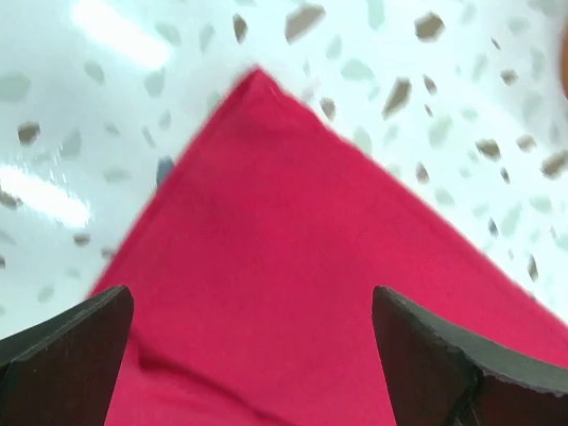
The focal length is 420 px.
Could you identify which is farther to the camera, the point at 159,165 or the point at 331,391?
the point at 331,391

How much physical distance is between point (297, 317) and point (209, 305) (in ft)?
0.196

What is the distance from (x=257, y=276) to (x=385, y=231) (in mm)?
90

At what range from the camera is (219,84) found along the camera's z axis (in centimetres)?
23.2

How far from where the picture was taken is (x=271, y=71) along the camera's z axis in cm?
23.8

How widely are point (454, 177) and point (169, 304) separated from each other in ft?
0.669

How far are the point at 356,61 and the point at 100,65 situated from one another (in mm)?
143

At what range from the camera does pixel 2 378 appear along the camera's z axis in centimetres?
7.4

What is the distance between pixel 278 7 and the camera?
232 millimetres

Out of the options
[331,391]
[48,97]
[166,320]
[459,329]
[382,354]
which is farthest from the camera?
[331,391]

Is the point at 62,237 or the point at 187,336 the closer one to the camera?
the point at 62,237

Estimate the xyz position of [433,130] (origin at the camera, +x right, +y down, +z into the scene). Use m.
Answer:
(0.097, -0.053, 0.271)

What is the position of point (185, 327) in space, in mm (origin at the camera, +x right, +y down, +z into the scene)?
(-61, 71, 253)

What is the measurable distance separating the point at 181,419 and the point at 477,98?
286 mm

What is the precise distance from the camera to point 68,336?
9.9 centimetres

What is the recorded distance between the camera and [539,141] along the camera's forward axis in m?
0.292

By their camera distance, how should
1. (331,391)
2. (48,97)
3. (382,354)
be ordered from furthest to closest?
(331,391), (48,97), (382,354)

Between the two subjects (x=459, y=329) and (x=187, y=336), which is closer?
(x=459, y=329)

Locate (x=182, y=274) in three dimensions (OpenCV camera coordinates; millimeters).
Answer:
(-61, 37, 247)

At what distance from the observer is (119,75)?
0.219 metres

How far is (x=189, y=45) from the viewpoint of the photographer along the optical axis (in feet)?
0.736

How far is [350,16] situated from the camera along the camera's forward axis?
0.242 m

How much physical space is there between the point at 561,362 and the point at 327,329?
21.5 cm
